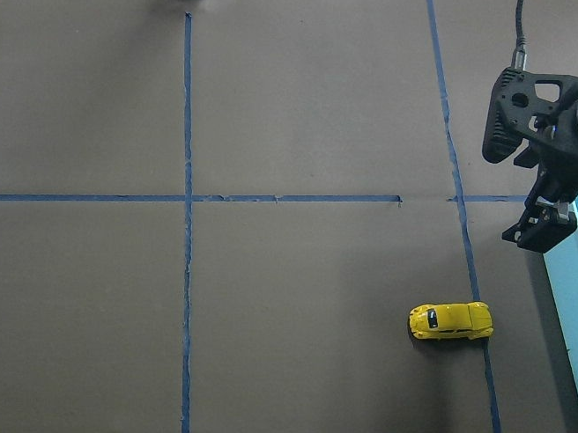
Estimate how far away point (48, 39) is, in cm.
99.3
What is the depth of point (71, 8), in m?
1.022
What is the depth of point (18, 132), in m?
0.935
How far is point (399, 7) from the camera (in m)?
1.027
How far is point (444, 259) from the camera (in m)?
0.866
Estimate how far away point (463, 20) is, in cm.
101.9
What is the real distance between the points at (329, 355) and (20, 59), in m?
0.662
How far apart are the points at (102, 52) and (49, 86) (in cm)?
10.2
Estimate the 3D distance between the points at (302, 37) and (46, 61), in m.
0.417
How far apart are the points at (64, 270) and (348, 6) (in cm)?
64.1
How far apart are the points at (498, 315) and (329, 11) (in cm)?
56.0
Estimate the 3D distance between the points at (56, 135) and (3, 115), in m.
0.091
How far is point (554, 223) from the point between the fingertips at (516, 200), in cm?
12.0
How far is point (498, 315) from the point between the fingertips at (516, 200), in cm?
21.4
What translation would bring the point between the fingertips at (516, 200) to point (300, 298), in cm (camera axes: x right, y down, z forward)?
-21.1, 11.6, 16.6
